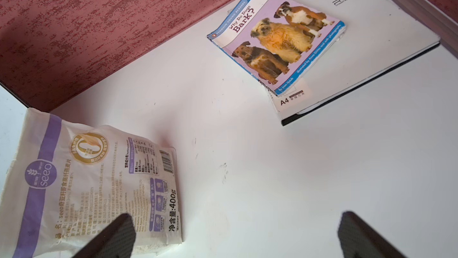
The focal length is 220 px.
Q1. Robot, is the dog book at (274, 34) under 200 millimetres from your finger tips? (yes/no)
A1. no

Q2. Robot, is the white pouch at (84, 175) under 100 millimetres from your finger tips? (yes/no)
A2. no

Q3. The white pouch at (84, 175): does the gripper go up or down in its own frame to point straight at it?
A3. down

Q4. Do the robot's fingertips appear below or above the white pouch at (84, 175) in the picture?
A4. below

